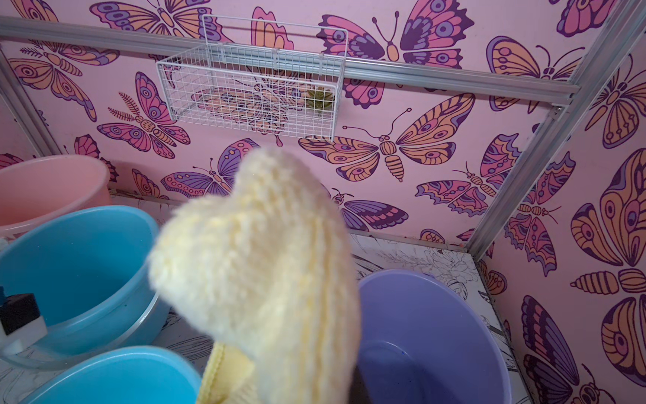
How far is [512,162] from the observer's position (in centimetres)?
56.2

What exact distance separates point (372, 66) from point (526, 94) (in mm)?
283

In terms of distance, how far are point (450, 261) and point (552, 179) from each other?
0.27 meters

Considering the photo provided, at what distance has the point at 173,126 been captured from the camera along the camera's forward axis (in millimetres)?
613

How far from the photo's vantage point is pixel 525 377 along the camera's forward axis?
52.4 centimetres

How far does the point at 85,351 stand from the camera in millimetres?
340

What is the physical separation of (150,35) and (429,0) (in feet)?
1.73

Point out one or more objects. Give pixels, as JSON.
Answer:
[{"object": "bunched cloth", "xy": [261, 265]}, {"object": "purple bucket", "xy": [431, 342]}]

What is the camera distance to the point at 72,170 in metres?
0.53

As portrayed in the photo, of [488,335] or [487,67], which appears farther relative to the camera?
[487,67]

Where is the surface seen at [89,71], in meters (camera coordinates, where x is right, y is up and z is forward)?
(-0.536, 0.279, 0.550)

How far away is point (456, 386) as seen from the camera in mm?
403

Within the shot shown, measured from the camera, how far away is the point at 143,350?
0.28 metres

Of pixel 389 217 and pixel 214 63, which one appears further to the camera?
pixel 389 217

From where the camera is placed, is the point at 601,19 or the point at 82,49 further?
the point at 82,49

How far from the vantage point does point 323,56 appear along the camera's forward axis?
0.46 metres

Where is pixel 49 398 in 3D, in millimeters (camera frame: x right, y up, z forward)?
(-287, -192, 266)

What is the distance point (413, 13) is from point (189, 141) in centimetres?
56.6
